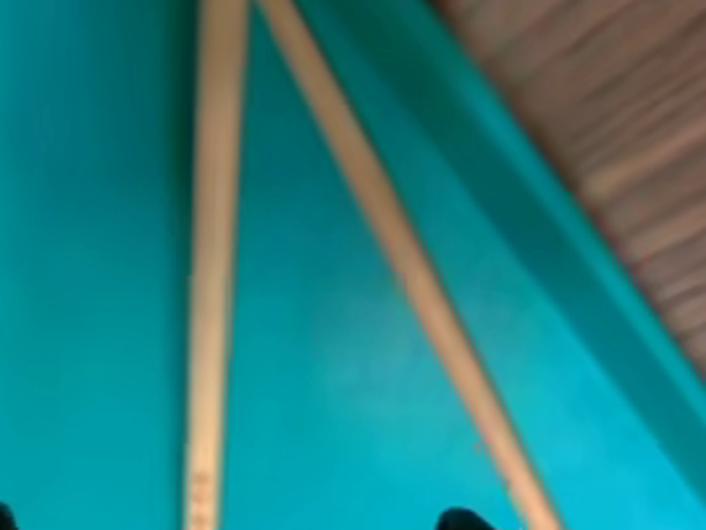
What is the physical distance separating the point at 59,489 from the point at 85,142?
0.282ft

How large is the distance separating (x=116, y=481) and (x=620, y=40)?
0.141m

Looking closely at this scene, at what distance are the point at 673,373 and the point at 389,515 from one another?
0.071 meters

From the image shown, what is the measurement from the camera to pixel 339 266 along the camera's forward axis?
0.174 metres

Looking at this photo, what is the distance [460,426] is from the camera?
19.6 cm

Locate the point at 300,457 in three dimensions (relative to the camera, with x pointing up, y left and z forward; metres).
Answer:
(-0.044, 0.013, 0.196)

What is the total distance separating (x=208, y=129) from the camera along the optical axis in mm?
155

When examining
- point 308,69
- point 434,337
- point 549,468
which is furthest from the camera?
point 549,468

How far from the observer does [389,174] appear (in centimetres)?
16.7

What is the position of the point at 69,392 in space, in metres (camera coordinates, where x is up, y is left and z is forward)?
(-0.028, 0.062, 0.180)

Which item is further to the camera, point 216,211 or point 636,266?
point 636,266

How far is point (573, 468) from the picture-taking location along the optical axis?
20.5 centimetres

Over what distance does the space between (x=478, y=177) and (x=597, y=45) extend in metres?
0.031

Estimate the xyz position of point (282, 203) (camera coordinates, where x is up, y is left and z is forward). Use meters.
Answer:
(0.012, 0.014, 0.166)

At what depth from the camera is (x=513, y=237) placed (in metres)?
0.173

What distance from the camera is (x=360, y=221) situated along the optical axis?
6.70 inches

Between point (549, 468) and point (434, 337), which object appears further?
point (549, 468)

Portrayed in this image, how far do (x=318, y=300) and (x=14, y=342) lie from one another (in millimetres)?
65

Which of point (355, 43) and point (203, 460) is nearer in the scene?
point (355, 43)

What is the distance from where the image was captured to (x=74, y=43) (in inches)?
5.76

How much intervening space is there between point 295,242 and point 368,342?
29mm

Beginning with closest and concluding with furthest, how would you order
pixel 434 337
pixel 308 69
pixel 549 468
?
pixel 308 69 < pixel 434 337 < pixel 549 468

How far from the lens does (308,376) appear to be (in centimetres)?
18.6
